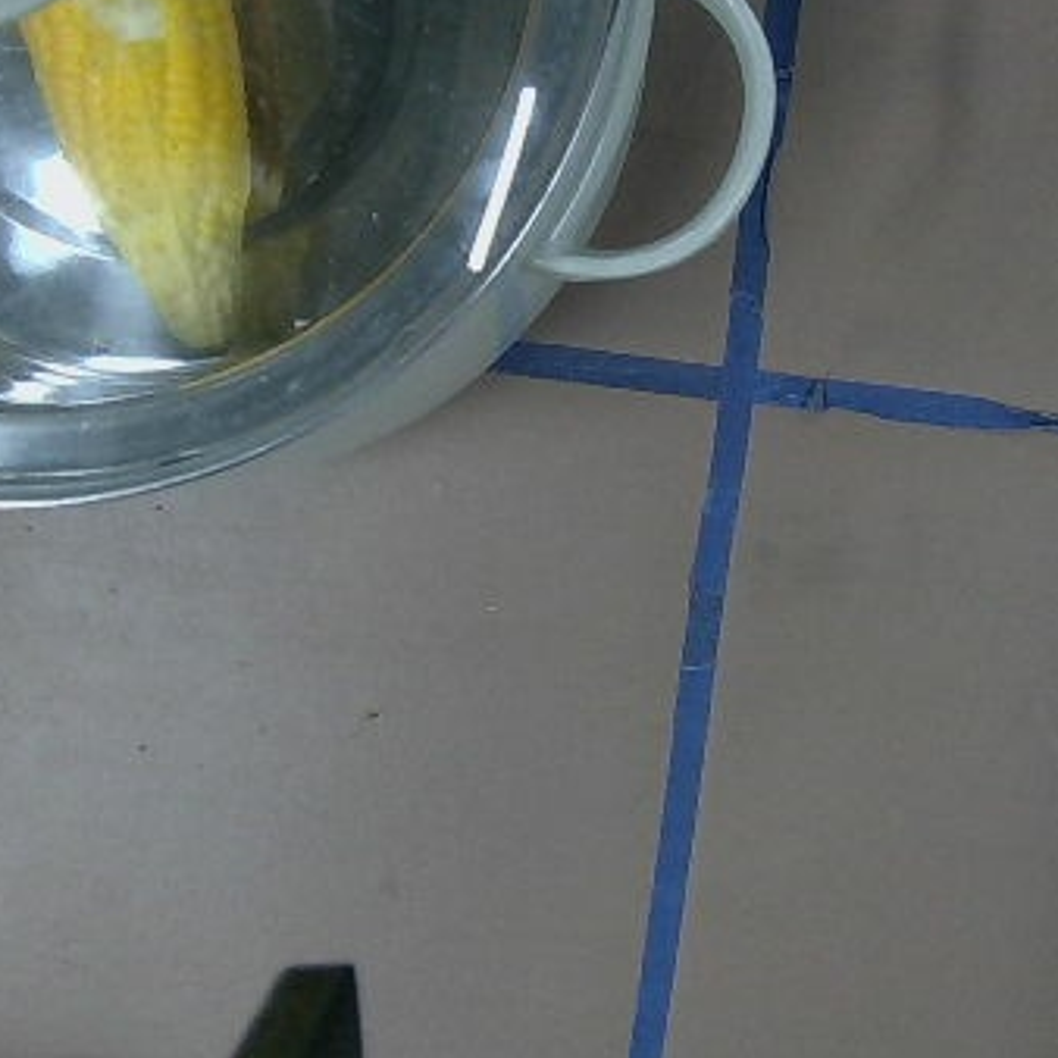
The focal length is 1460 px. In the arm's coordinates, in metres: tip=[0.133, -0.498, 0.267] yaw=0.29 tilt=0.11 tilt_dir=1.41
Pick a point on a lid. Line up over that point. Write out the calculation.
Lid: pixel (86, 245)
Where the gripper would land: (687, 650)
Error right in the picture ≈ -0.145 m
Error up in the picture ≈ 0.111 m
Picture right, in the arm's axes = (cos(yaw), sin(yaw)) = (cos(0.29), sin(0.29)) = (0.958, 0.286)
Picture up, in the arm's axes = (-sin(yaw), cos(yaw)) = (-0.286, 0.958)
Move = error right × picture right + error up × picture up = -0.145 × (0.958, 0.286) + 0.111 × (-0.286, 0.958) = (-0.171, 0.065) m
Goal = tip + move = (0.133, -0.498) + (-0.171, 0.065) = (-0.038, -0.433) m
Distance to move = √((-0.171)² + 0.065²) = 0.183 m
Lined up before moving (within 0.02 m)? 0.183 ≥ 0.02, so no
